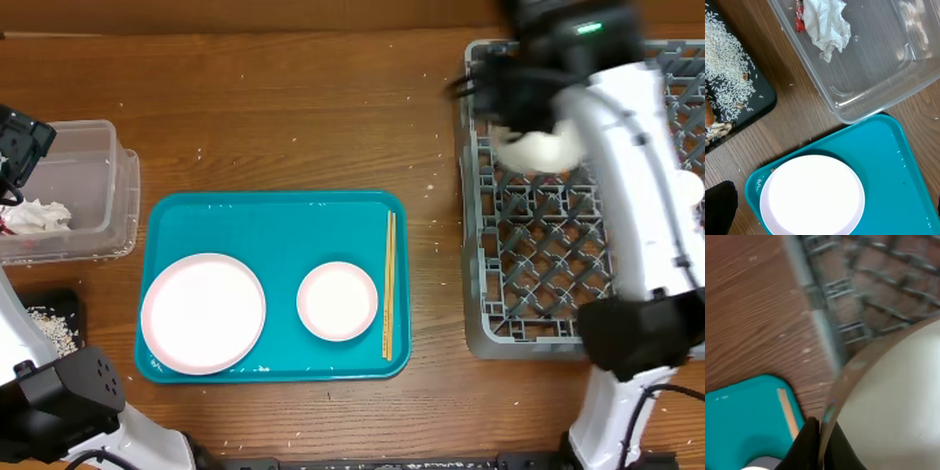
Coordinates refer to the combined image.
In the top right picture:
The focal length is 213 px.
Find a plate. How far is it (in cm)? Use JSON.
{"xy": [813, 196], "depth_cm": 38.3}
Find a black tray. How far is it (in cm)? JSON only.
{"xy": [754, 98], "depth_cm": 34.2}
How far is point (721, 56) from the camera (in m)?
0.32
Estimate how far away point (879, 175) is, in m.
0.41
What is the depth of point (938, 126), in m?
0.41
